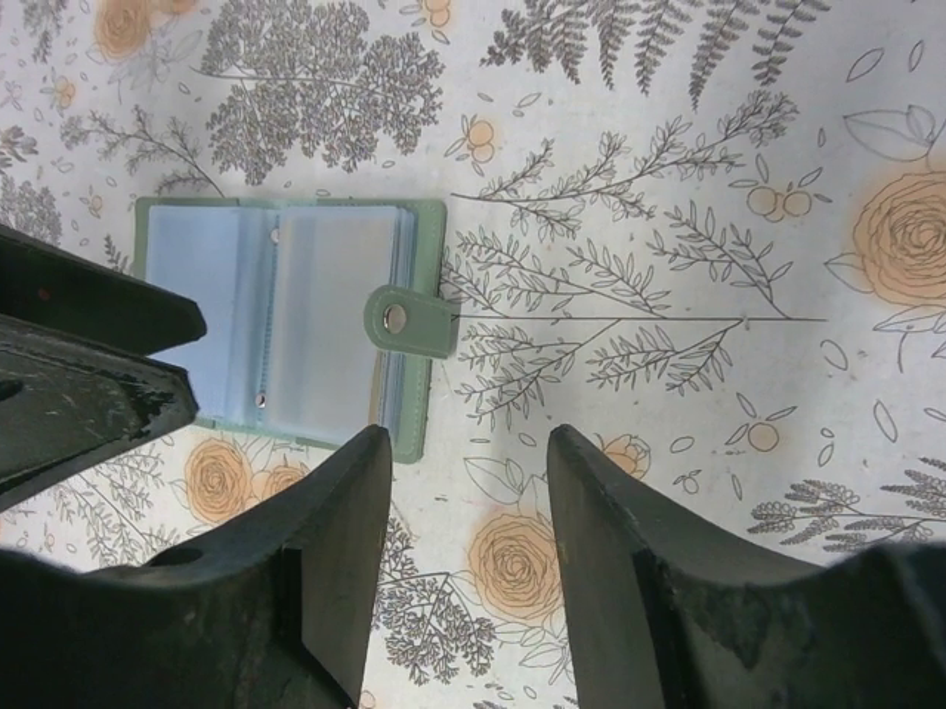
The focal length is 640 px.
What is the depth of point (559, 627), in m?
0.231
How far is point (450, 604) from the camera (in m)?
0.248
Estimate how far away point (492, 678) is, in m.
0.241
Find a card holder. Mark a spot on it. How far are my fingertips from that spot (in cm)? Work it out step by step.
Where the fingertips would meet: pixel (468, 440), depth ~ 14.9 cm
Card holder: pixel (297, 272), depth ~ 26.3 cm
Forward = object depth - fingertip depth = 26.3 - 14.9 = 11.4 cm
Right of the fingertips ~ -7.1 cm
Down from the fingertips ~ -5.5 cm
Total distance = sqrt(forward**2 + right**2 + down**2) = sqrt(11.4**2 + (-7.1)**2 + (-5.5)**2) = 14.5 cm
